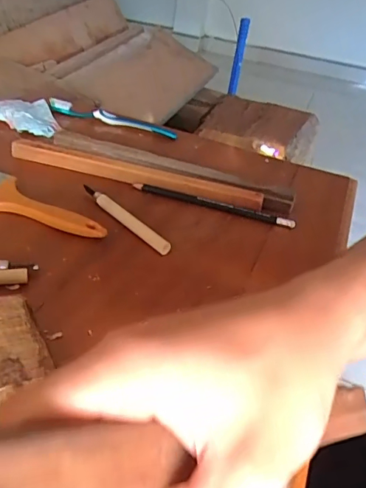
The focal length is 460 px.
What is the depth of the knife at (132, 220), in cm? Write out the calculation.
Edge pixels: (84, 185), (169, 252)
Actual size parallel to the image plane ~ 10.7 cm
Size in the image = sqrt((169 - 84)**2 + (252 - 185)**2) = 108 px
Depth = focal length * actual size / size in the image = 460 * 10.7 / 108 = 45.6 cm
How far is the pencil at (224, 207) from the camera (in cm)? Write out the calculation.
Edge pixels: (133, 186), (296, 225)
Actual size parallel to the image plane ~ 18.0 cm
Size in the image = sqrt((296 - 133)**2 + (225 - 186)**2) = 168 px
Depth = focal length * actual size / size in the image = 460 * 18.0 / 168 = 49.3 cm
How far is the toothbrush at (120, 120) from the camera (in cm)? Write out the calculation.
Edge pixels: (48, 104), (176, 135)
Actual size parallel to the image plane ~ 18.7 cm
Size in the image = sqrt((176 - 48)**2 + (135 - 104)**2) = 132 px
Depth = focal length * actual size / size in the image = 460 * 18.7 / 132 = 65.2 cm
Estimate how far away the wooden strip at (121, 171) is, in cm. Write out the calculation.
Edge pixels: (12, 146), (263, 203)
Actual size parallel to the image plane ~ 29.1 cm
Size in the image = sqrt((263 - 12)**2 + (203 - 146)**2) = 257 px
Depth = focal length * actual size / size in the image = 460 * 29.1 / 257 = 52.1 cm
